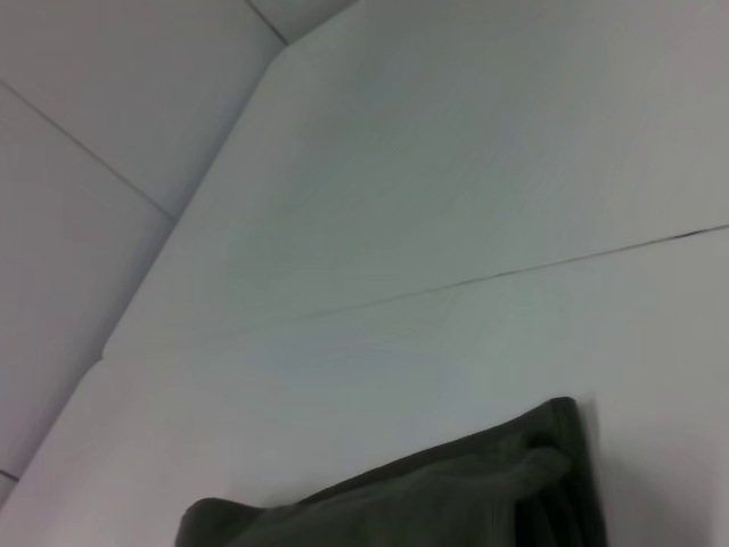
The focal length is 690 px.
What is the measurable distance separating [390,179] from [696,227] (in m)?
0.30

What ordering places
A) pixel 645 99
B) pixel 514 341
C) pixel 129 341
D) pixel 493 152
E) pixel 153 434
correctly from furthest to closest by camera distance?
pixel 129 341 > pixel 153 434 > pixel 493 152 > pixel 645 99 > pixel 514 341

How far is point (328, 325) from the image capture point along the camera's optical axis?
1.739 feet

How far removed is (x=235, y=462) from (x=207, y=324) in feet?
0.71

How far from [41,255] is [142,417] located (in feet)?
1.01

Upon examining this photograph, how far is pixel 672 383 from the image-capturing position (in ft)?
1.01

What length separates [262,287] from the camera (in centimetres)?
65.4

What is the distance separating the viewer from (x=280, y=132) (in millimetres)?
904

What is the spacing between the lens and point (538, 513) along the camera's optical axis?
29.3 centimetres

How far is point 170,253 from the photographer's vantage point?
89.9 cm

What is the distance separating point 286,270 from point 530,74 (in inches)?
10.73

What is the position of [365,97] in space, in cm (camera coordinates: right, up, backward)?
(-0.6, 20.3, -78.2)

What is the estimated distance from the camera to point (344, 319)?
1.705 ft

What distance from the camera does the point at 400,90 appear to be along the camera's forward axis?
0.72 meters

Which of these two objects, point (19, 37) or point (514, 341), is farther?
point (19, 37)

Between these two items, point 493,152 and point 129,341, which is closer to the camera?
point 493,152

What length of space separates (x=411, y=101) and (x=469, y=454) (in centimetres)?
42.2

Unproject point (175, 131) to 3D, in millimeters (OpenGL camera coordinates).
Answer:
(-282, 210, -1004)

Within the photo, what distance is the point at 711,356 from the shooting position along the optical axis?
0.31m

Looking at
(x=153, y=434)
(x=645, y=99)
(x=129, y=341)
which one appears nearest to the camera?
(x=645, y=99)

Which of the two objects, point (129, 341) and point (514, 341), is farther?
point (129, 341)

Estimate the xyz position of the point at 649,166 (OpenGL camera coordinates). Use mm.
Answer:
(163, 64, -406)

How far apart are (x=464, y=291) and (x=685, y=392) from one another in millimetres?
168
